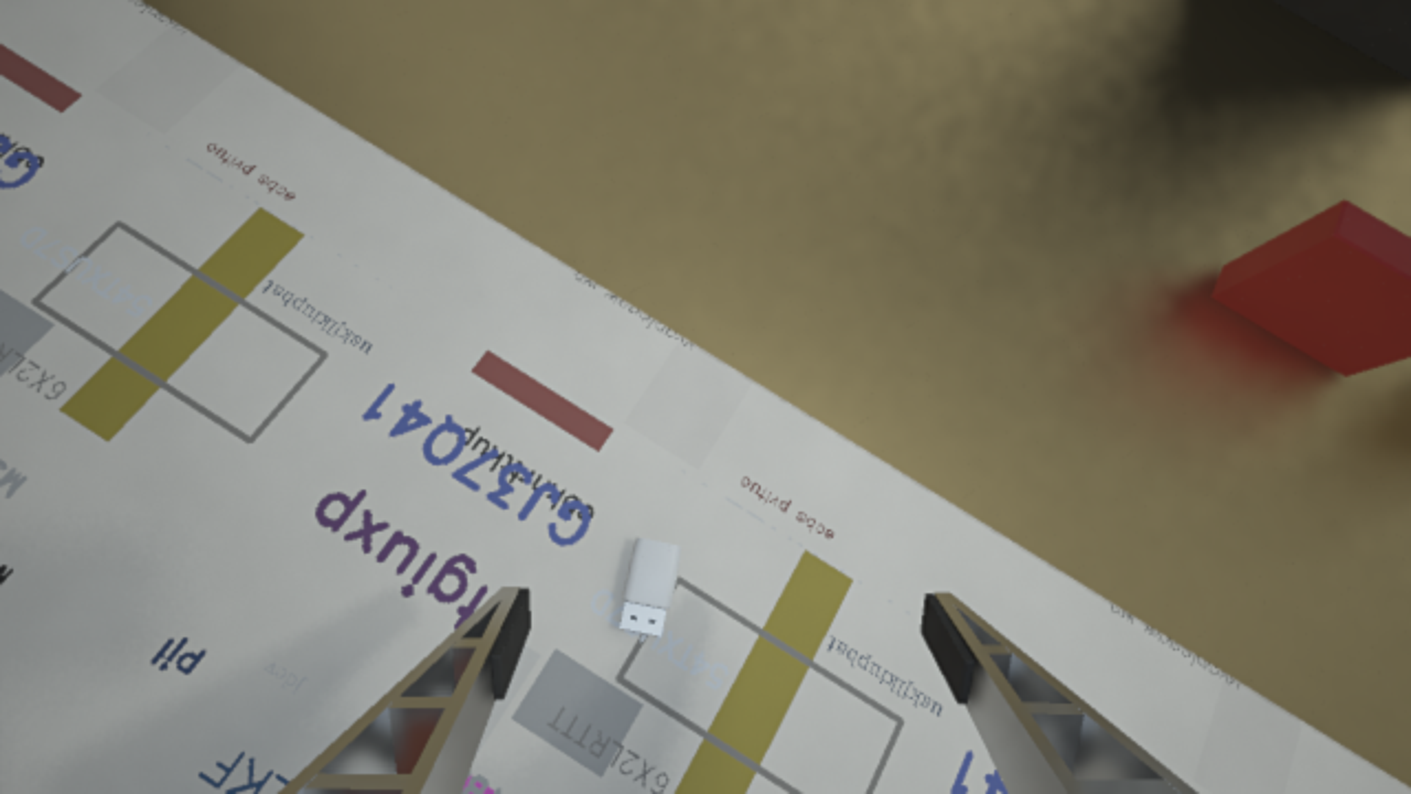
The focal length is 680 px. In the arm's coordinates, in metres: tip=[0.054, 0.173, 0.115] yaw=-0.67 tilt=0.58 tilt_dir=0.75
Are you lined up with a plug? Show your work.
Plug: pixel (649, 585)
Spot straight below the gripper: (688, 606)
Gap right in the image ≈ -0.014 m
Gap up in the image ≈ 0.007 m
Image right, in the arm's axes = (cos(yaw), sin(yaw)) = (cos(-0.67), sin(-0.67)) = (0.784, -0.621)
Image up, in the arm's axes = (-sin(yaw), cos(yaw)) = (0.621, 0.784)
Move = gap right * image right + gap up * image up = -0.014 * (0.784, -0.621) + 0.007 * (0.621, 0.784) = (-0.007, 0.014) m
New position = tip + move = (0.054, 0.173) + (-0.007, 0.014) = (0.047, 0.187) m
Length of the move = sqrt((-0.007)^2 + 0.014^2) = 0.016 m
Lined up (within 0.02 m)? 0.016 < 0.02, so yes
